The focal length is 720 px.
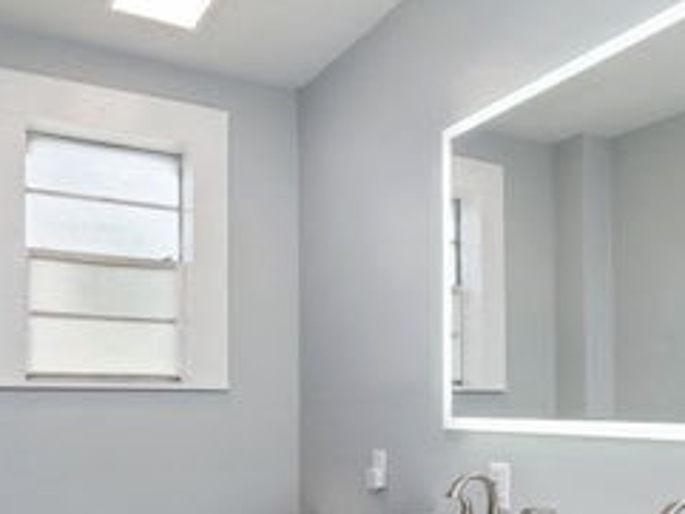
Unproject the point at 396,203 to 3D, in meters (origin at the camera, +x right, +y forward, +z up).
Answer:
(0.18, 2.47, 0.16)

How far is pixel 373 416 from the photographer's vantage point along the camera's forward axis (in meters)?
2.48

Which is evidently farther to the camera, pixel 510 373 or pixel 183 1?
pixel 183 1

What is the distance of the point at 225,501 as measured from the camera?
2771 mm

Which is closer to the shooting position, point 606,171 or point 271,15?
point 606,171

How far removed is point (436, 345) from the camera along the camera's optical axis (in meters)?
2.21

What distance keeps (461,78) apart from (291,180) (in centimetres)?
110

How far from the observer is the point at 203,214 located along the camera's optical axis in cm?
292

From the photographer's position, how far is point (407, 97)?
2.50 metres

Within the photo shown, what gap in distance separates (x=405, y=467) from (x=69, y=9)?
74.9 inches

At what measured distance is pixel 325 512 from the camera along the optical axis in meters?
2.70

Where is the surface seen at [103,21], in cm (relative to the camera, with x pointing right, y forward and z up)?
(-83, 268, 78)

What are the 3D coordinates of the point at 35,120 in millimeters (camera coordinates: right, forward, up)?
(-1097, 2693, 460)

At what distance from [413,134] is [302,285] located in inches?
35.1

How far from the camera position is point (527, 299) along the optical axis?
6.44 ft

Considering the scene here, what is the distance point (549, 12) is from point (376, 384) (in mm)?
1236

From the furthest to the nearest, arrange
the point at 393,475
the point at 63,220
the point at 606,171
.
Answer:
the point at 63,220 → the point at 393,475 → the point at 606,171

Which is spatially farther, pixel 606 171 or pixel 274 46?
pixel 274 46

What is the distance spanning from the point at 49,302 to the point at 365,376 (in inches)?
47.5

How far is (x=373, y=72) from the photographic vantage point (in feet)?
8.91

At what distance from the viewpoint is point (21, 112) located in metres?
2.67

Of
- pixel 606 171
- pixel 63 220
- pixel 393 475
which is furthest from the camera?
pixel 63 220

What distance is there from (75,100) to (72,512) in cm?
150
